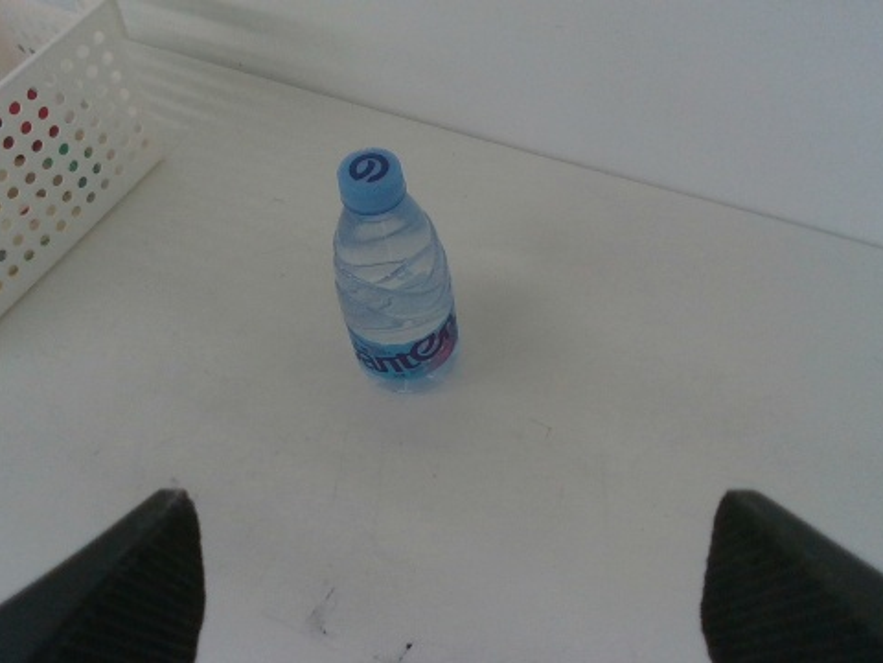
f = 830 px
In the left-right direction, how far is the bottle near (x=394, y=286) from the fingers in cm?
Answer:
1.5 cm left.
In this wrist-cam shot, is the blue cap near (x=368, y=168) on the left or the right side of the fingers?
A: right
B: left
Answer:
B
how far do the fingers have to go forward to get to the bottle near (x=394, y=286)
A: 234.0 cm
B: 62.1 cm
C: 32.0 cm
D: 120.6 cm
Answer:
C
